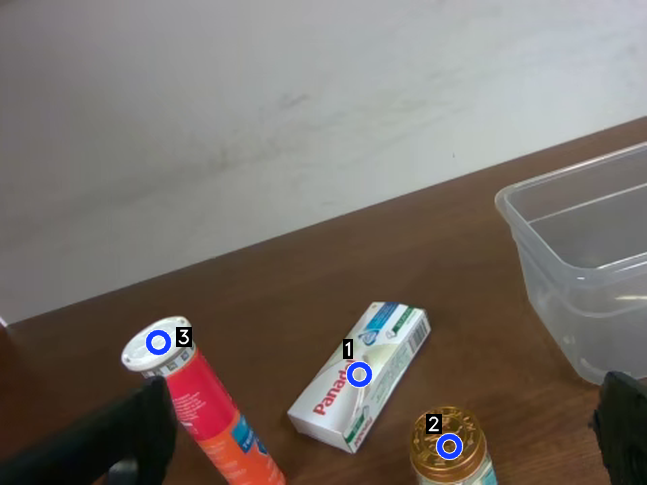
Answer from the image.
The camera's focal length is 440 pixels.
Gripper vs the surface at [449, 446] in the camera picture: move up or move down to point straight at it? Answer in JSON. {"value": "down"}
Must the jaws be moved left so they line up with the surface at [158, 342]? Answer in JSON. {"value": true}
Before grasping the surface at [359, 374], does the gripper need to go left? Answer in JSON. {"value": true}
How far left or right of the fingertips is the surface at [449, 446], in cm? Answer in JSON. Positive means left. {"left_cm": -2.9}
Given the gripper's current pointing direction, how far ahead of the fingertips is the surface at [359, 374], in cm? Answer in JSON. {"value_cm": 16.3}
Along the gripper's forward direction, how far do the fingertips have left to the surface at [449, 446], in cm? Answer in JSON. {"value_cm": 7.5}
